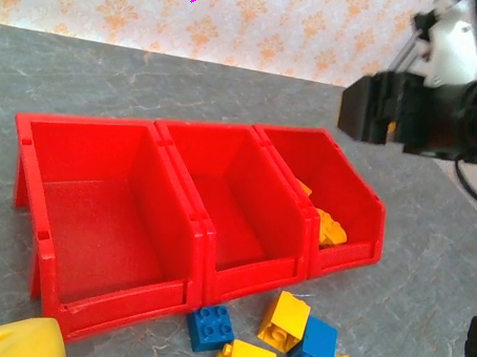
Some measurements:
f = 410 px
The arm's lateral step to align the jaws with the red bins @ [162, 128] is 97 mm left.
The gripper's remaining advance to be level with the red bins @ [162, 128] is 313 mm.
